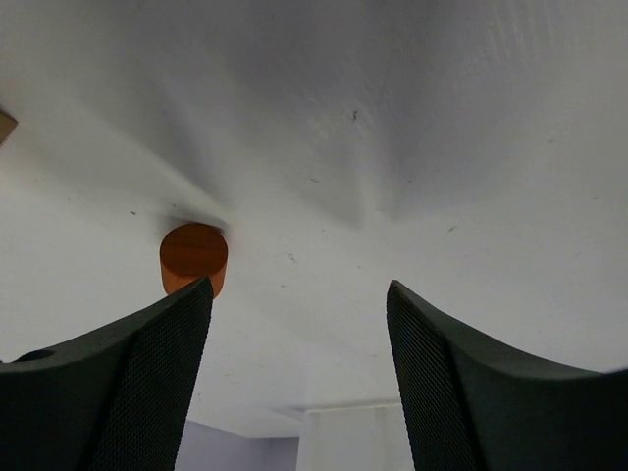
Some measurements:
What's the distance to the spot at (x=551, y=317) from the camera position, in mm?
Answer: ~227 millimetres
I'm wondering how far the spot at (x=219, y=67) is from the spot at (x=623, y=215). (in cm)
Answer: ~16.0 centimetres
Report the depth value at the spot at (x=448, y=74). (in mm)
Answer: ~108 millimetres
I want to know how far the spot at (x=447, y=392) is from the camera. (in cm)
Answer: ~7.9 centimetres
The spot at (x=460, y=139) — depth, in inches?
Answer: ~5.0 inches
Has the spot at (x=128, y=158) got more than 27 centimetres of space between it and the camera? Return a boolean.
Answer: False
